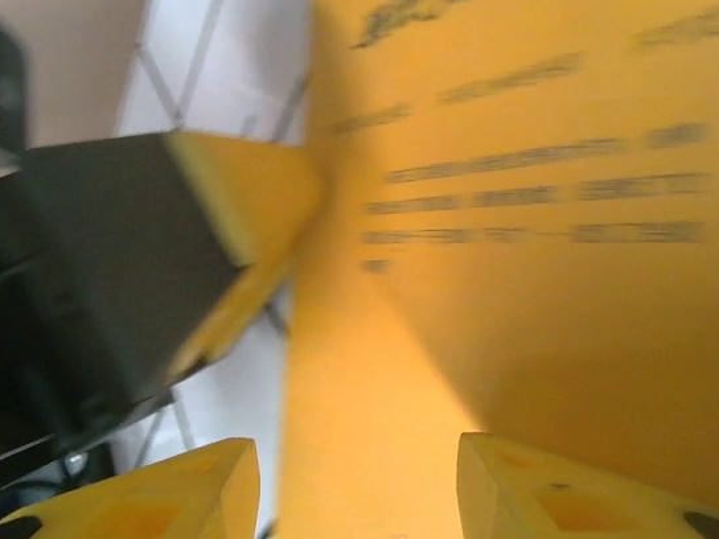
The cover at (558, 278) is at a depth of 3.6 in.
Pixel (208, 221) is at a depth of 4.4 in.
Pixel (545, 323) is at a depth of 3.7 in.
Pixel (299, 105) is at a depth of 7.4 in.
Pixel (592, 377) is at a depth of 3.4 in.
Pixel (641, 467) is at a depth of 3.2 in.
